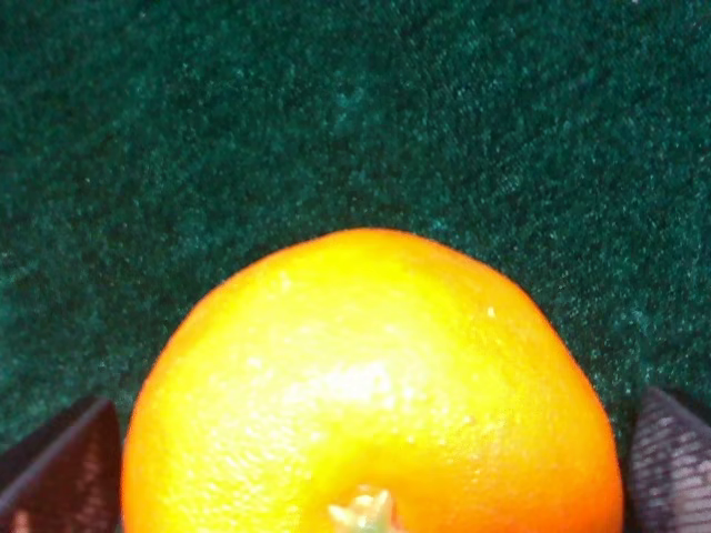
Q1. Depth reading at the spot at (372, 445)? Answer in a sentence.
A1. The spot at (372, 445) sits about 8.2 cm away.

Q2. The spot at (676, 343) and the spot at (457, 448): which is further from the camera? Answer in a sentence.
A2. The more distant is the spot at (676, 343).

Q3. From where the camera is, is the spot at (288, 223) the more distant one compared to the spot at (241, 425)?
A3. yep

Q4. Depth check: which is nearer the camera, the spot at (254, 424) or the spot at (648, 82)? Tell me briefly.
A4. The spot at (254, 424).

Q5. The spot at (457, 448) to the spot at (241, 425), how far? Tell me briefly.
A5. About 2.7 cm apart.

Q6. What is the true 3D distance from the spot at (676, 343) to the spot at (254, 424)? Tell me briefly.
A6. Straight line: 9.0 cm.

